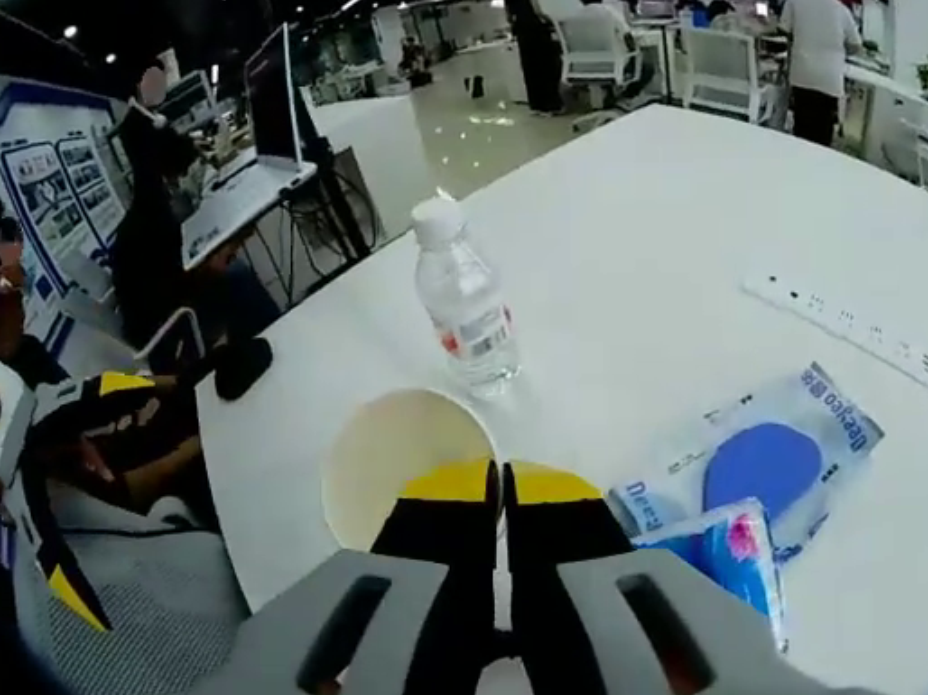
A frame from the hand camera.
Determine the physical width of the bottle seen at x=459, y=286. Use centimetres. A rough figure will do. That'd be about 5 centimetres.
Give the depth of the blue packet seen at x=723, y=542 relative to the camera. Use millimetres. 142 millimetres or so.
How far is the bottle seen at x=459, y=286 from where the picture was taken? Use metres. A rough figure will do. 0.25 metres, roughly.
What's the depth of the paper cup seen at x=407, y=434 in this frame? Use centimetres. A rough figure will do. It's roughly 14 centimetres from the lens.
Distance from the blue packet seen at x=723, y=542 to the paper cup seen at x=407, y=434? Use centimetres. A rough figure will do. That's roughly 17 centimetres.
